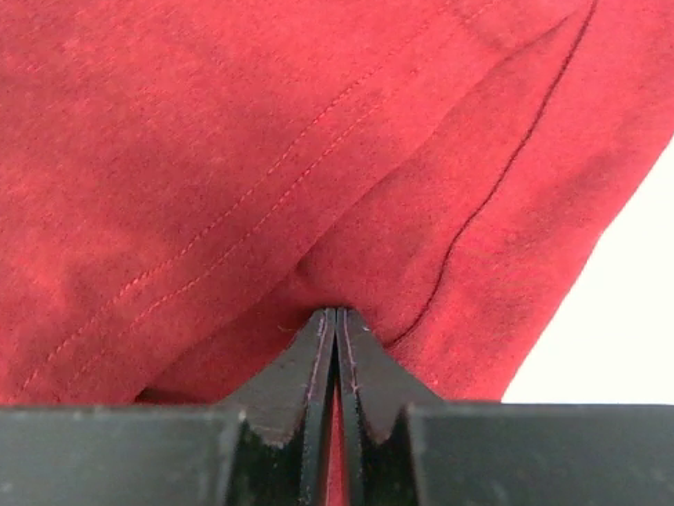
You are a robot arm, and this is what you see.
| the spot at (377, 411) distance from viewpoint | 7.8 cm |
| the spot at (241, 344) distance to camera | 13.8 cm |
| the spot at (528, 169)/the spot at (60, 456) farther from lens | the spot at (528, 169) |
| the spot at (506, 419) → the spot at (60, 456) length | 2.7 cm |
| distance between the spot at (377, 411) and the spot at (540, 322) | 8.2 cm |
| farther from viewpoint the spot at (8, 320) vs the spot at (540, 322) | the spot at (540, 322) |
